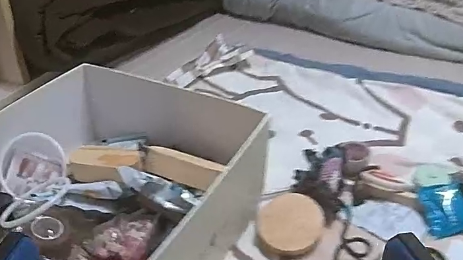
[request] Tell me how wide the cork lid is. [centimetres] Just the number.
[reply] 7.0
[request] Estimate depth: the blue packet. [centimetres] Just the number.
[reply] 38.1
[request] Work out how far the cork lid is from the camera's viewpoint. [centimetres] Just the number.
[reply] 39.6
